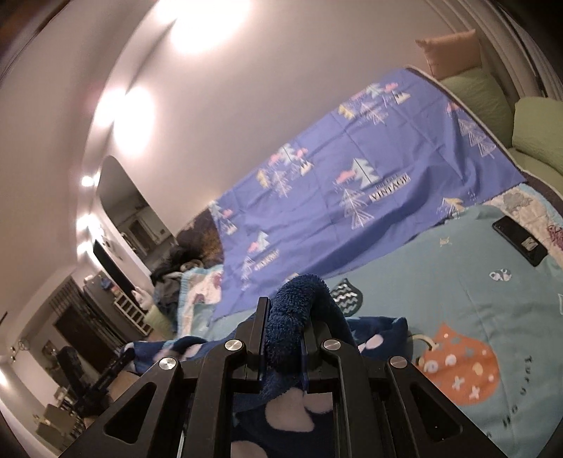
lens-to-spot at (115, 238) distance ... 93.9 in
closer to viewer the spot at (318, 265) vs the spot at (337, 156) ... the spot at (318, 265)
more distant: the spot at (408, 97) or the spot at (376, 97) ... the spot at (376, 97)
